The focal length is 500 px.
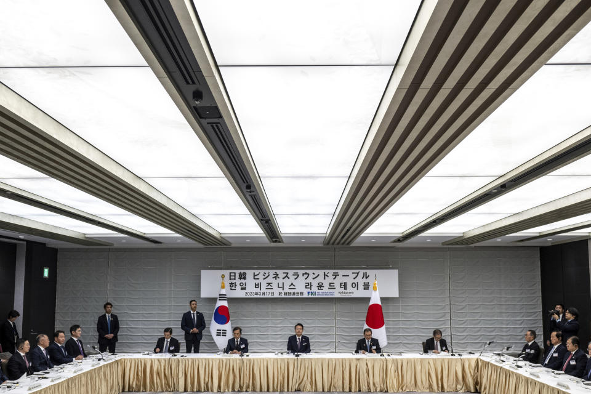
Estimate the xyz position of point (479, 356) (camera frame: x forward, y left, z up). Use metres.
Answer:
(8.47, -3.11, -2.69)

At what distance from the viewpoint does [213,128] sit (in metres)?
3.40

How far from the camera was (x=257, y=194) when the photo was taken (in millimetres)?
5695

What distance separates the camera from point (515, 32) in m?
2.07

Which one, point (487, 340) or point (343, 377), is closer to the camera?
point (343, 377)

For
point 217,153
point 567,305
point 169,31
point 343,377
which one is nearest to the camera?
point 169,31

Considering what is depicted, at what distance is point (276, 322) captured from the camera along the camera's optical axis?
38.9 feet

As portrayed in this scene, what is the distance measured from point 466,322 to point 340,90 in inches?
400

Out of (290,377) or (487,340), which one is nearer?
(290,377)

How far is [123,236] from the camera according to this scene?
1013cm

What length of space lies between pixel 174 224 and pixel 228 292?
13.3ft

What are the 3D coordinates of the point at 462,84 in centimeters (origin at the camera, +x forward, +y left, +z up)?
(262, -87, 59)

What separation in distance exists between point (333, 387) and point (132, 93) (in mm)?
6655

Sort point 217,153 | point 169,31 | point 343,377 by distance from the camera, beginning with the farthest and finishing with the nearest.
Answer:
point 343,377, point 217,153, point 169,31

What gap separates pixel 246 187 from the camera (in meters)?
5.36

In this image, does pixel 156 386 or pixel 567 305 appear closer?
pixel 156 386

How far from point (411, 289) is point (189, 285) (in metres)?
5.26

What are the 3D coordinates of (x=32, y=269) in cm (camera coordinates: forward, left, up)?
(1094, 571, -157)

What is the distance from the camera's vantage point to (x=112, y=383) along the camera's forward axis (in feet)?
26.2

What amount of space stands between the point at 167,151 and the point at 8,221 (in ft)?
15.9

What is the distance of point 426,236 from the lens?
10.3 metres

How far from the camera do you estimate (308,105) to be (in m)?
3.25

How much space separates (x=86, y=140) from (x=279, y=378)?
5.65 metres
